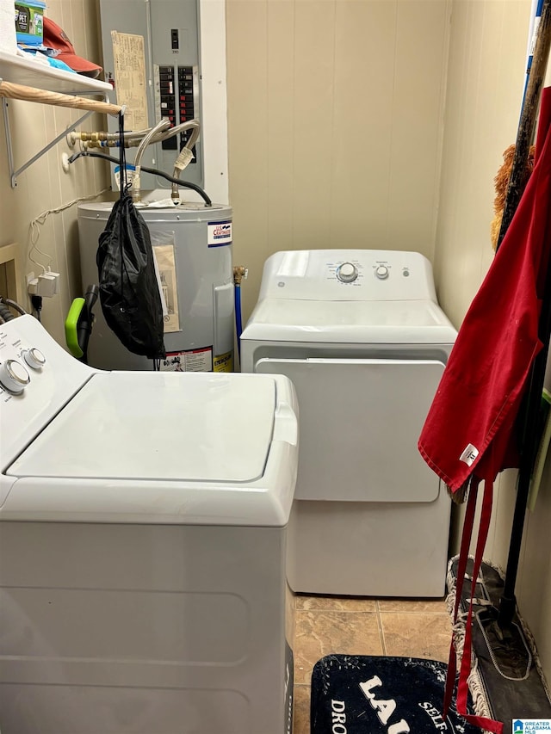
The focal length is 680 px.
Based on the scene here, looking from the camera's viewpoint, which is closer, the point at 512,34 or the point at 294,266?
the point at 512,34

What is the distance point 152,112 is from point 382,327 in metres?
1.21

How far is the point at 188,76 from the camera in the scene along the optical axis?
8.15 feet

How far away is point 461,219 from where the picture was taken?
2.22 meters

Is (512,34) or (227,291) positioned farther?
(227,291)

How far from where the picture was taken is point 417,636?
2043 millimetres

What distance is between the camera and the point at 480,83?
80.1 inches

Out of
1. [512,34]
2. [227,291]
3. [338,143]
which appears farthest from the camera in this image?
[338,143]

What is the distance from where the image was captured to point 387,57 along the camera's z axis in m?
2.49

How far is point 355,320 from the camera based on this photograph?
6.96 feet

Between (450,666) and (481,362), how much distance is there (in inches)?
25.8

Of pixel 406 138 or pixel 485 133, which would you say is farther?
pixel 406 138

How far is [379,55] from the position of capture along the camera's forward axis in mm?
2488

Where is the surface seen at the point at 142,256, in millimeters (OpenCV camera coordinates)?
(-346, -287, 1773)

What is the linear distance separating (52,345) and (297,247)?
1.37 metres

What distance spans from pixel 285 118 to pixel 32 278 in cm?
125

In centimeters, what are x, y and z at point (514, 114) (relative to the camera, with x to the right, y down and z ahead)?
(60, -63, 170)

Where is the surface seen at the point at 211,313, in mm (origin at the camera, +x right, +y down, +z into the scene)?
(-201, -167, 2135)

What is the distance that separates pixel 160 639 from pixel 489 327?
832 millimetres

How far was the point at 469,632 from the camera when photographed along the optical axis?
4.30 feet

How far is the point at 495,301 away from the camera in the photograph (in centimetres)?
131

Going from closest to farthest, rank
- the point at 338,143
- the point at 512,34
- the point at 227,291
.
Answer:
the point at 512,34, the point at 227,291, the point at 338,143

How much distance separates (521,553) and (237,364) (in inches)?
55.1
